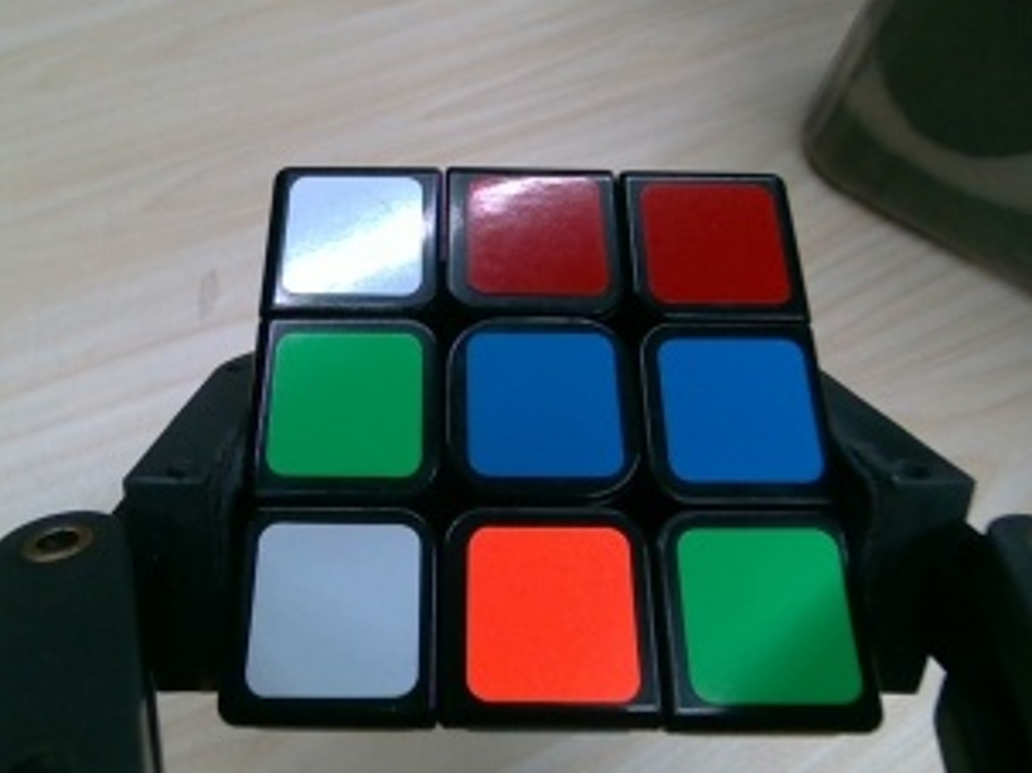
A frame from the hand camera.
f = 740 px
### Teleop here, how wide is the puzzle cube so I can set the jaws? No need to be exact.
60 mm

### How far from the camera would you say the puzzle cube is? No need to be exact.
76 mm

